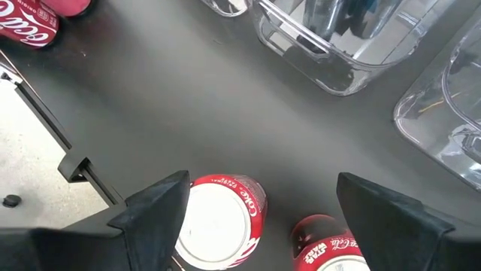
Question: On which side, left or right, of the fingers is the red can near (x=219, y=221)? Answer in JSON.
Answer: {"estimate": "left"}

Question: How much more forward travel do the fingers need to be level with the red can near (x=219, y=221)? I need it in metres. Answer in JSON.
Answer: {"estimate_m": 0.036}

